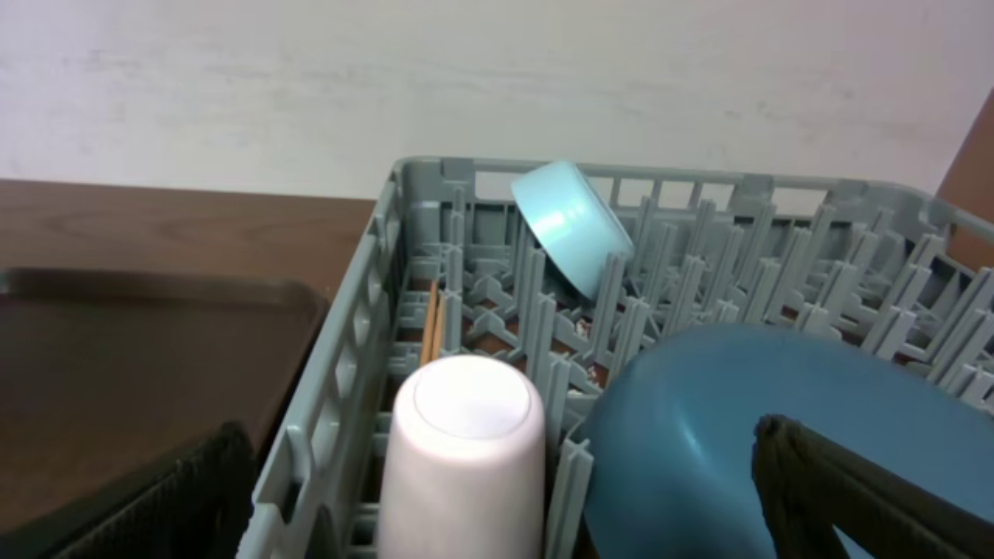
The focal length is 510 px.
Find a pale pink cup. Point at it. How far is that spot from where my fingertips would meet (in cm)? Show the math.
Where the fingertips would meet: pixel (491, 462), depth ≈ 9.5 cm
Pale pink cup: pixel (463, 472), depth ≈ 16.8 cm
Ahead = object depth - fingertip depth = 16.8 - 9.5 = 7.3 cm
Right of the fingertips ≈ -0.9 cm
Down from the fingertips ≈ 3.1 cm
Distance = √(ahead² + right² + down²) = √(7.3² + (-0.9)² + 3.1²) = 8.0 cm
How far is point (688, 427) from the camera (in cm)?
19.6
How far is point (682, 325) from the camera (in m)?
0.36
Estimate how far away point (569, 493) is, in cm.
20.0
